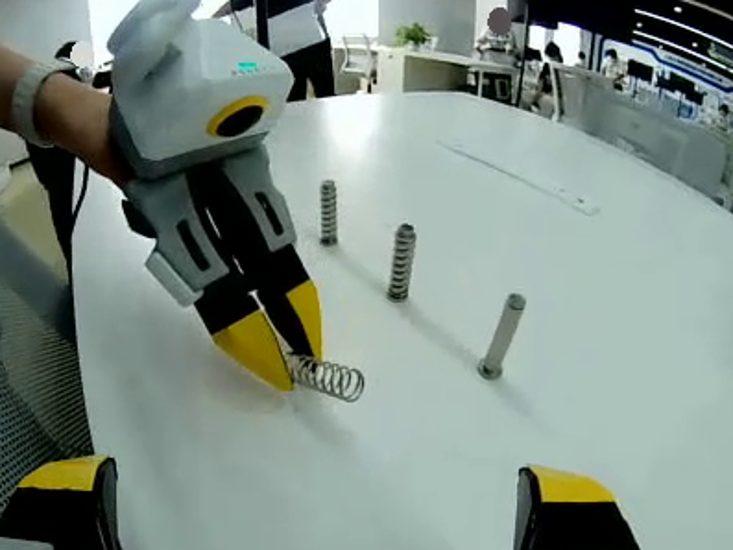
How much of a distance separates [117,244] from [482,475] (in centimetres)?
36.8

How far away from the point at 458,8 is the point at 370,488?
6.106 m

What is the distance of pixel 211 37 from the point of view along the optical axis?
13.0cm

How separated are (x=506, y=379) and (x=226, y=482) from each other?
0.176m

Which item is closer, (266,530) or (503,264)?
(266,530)

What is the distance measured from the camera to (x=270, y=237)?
0.662ft

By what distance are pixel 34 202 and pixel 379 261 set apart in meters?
3.402

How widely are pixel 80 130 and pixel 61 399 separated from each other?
7.54 inches

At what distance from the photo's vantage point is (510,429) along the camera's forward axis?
0.669ft

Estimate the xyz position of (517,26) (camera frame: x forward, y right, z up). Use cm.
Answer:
(319.5, 163.5, 248.0)

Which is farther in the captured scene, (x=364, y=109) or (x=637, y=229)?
(x=364, y=109)

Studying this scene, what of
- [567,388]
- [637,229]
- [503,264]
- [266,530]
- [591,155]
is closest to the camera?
[266,530]

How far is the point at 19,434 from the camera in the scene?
0.157 metres

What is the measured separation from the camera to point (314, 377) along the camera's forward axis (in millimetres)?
195

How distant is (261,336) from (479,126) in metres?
0.753

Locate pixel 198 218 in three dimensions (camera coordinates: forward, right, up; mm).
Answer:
(175, -80, 28)

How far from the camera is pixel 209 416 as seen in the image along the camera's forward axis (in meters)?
0.195

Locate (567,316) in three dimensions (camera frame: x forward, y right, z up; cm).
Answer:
(28.9, 16.5, -3.2)

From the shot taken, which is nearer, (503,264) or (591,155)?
(503,264)

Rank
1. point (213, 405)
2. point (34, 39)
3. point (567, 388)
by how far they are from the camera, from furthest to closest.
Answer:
point (34, 39) → point (567, 388) → point (213, 405)

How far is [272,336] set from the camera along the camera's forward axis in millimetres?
187

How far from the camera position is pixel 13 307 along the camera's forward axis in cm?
21.8

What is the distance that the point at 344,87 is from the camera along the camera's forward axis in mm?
4239
